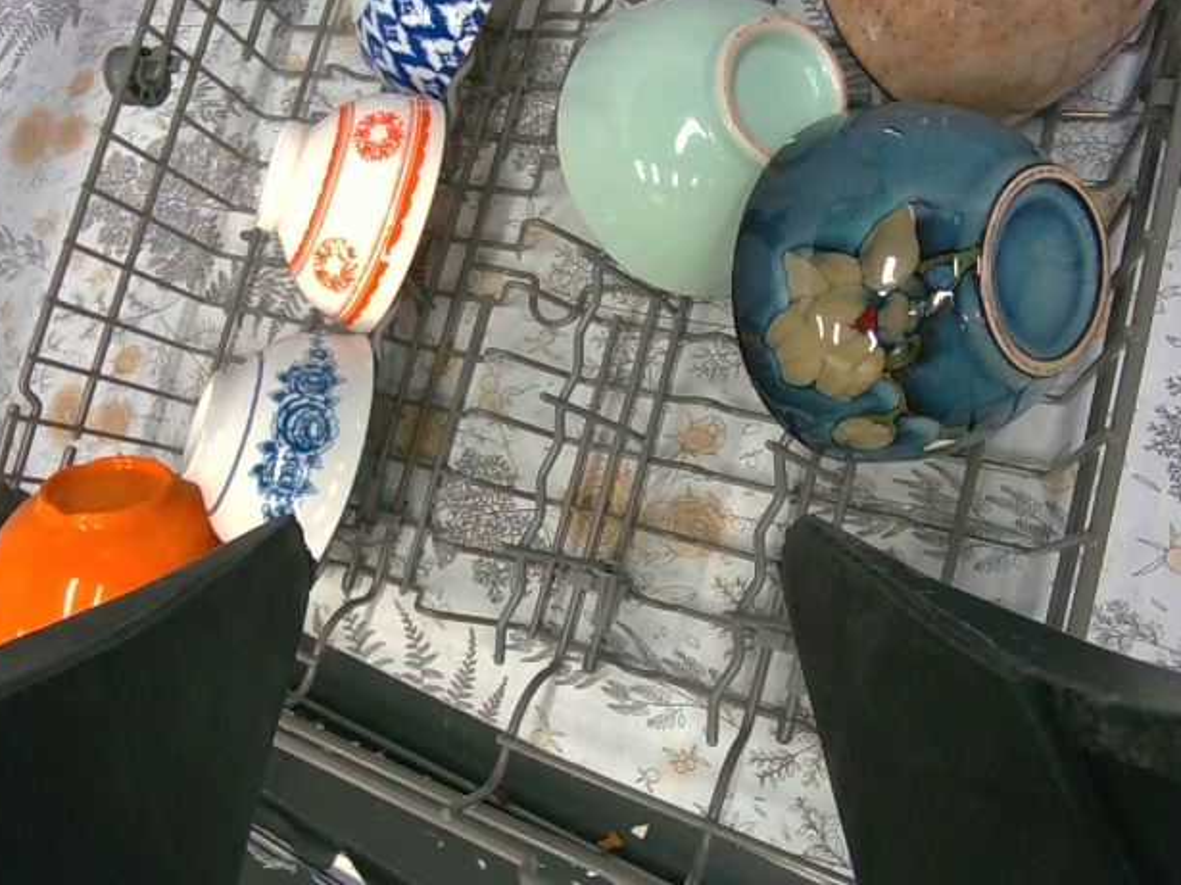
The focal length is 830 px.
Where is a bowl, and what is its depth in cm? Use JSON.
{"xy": [920, 290], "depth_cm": 23.1}
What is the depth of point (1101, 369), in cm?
25.7
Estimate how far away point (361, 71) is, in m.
0.476
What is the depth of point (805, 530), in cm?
13.8
